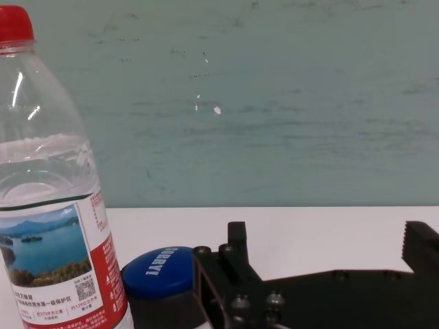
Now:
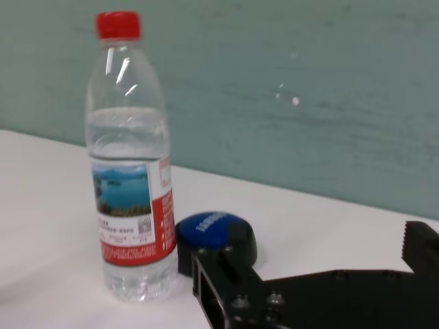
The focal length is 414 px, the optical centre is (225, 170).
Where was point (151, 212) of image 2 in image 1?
[91, 268]
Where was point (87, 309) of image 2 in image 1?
out of view
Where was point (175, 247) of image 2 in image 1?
[128, 305]
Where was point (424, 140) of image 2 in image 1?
[356, 126]
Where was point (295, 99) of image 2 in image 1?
[216, 109]
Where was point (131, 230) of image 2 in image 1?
[67, 298]
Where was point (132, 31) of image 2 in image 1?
[20, 31]
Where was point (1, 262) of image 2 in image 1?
out of view
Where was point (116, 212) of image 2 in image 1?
[41, 278]
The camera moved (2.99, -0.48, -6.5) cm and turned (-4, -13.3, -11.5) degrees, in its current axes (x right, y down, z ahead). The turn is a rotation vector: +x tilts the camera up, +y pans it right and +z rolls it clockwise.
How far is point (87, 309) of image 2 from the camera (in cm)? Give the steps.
Match in image 1: out of view, so can't triangulate
Depth ≈ 34.8 cm
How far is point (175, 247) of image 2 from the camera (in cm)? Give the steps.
Match in image 1: (128, 305)
Lens distortion: small
With the camera's turn undone = (128, 305) rotated by (4, 13.3, 11.5) degrees = (205, 259)
Disparity in x = 205 - 175 = 30 px
Pixels from centre = 205 - 225 = -20 px
Depth = (focal length · move right - pixels from centre · move ahead) / disparity = (414 · 2.99 - (-20) · (-6.5)) / 30 = (1237.86 - 130) / 30 = 1107.86 / 30 = 36.9 cm
